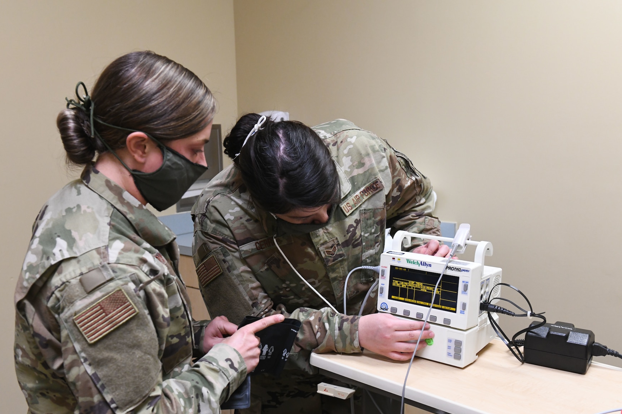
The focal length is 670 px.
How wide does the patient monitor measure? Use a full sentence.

The width of the patient monitor is 0.28m.

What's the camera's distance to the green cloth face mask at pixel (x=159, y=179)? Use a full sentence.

The green cloth face mask at pixel (x=159, y=179) has a depth from the camera of 1.23m.

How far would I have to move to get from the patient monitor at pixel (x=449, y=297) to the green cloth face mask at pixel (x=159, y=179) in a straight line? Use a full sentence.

The patient monitor at pixel (x=449, y=297) and the green cloth face mask at pixel (x=159, y=179) sit about 0.66m from each other.

